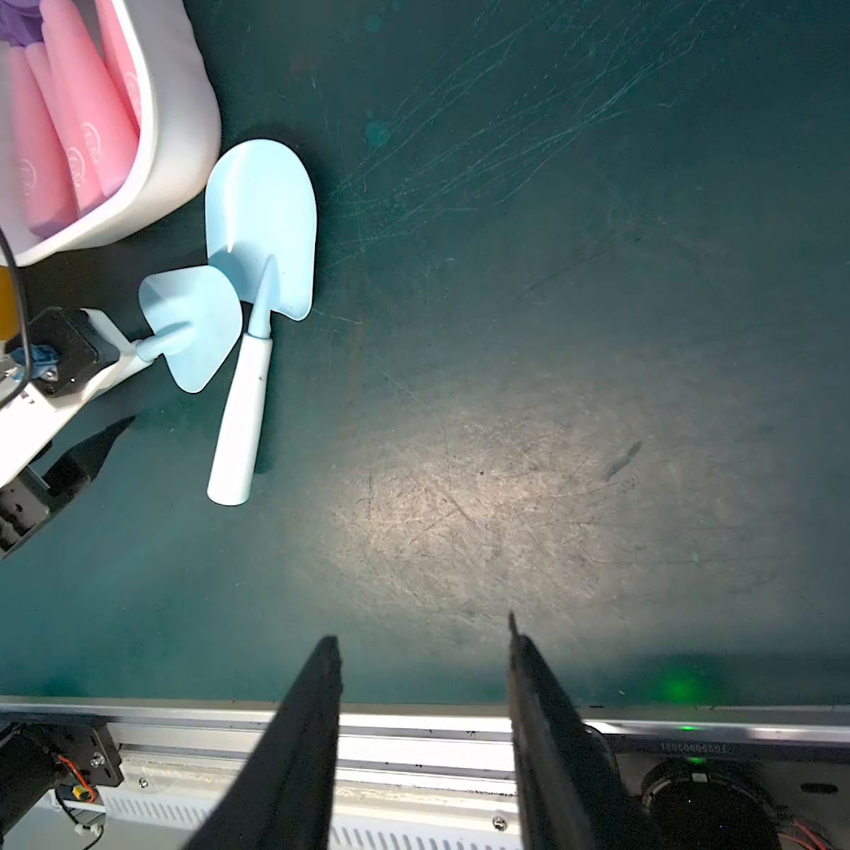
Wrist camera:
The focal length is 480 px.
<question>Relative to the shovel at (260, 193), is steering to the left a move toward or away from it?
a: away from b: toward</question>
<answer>b</answer>
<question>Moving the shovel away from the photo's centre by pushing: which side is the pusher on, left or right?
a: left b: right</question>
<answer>b</answer>
